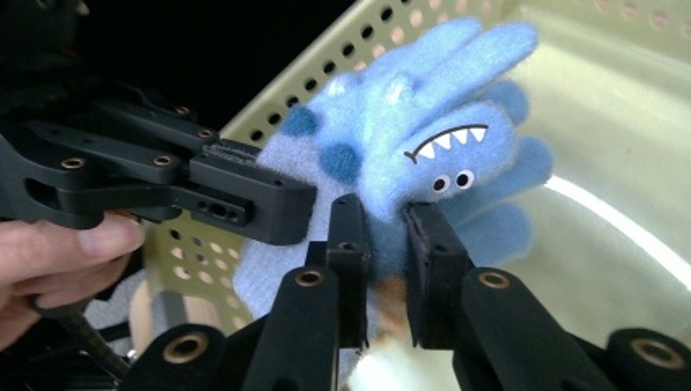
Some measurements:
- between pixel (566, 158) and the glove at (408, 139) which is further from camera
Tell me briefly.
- Of pixel (566, 158) and the glove at (408, 139), the one with the larger depth is pixel (566, 158).
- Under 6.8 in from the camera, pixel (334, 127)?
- Yes.
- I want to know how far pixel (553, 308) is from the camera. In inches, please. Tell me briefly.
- Pixel (553, 308) has a depth from the camera of 6.5 in.
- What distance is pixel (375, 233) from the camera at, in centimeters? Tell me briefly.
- The camera sees pixel (375, 233) at a depth of 9.3 cm.
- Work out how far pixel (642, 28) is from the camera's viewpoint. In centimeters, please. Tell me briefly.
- Along the camera's viewing axis, pixel (642, 28) is 18.5 cm out.
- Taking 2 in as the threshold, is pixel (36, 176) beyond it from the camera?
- Yes.
